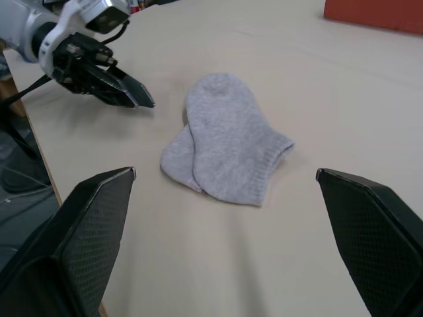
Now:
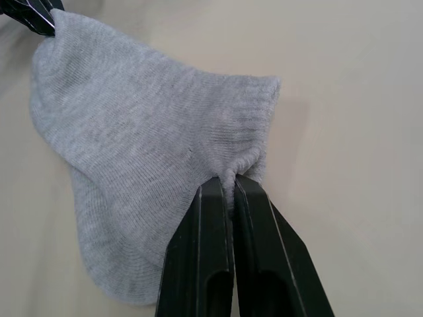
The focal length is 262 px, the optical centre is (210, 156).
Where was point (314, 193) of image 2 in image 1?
[291, 206]
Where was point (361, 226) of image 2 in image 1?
[314, 223]
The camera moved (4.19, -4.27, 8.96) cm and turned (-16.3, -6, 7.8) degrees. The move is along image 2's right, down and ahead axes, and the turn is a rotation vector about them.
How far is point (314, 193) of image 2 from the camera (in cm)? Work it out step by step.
In image 1: (291, 206)
Lens distortion: small
With the camera's turn undone = (291, 206) rotated by (16.3, 6, -7.8) degrees = (323, 118)
Disparity in y = 118 - 193 = -75 px
Pixels from centre = 118 - 156 = -38 px
Depth = (focal length · move down - pixels from centre · move ahead) / disparity = (262 · (-4.27) - (-38) · 8.96) / (-75) = (-1118.74 - (-340.48)) / (-75) = -778.26 / (-75) = 10.4 cm
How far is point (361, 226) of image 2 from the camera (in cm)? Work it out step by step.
In image 1: (314, 223)
Lens distortion: small
With the camera's turn undone = (314, 223) rotated by (16.3, 6, -7.8) degrees = (348, 132)
Disparity in y = 132 - 226 = -94 px
Pixels from centre = 132 - 156 = -24 px
Depth = (focal length · move down - pixels from centre · move ahead) / disparity = (262 · (-4.27) - (-24) · 8.96) / (-94) = (-1118.74 - (-215.04)) / (-94) = -903.7 / (-94) = 9.6 cm
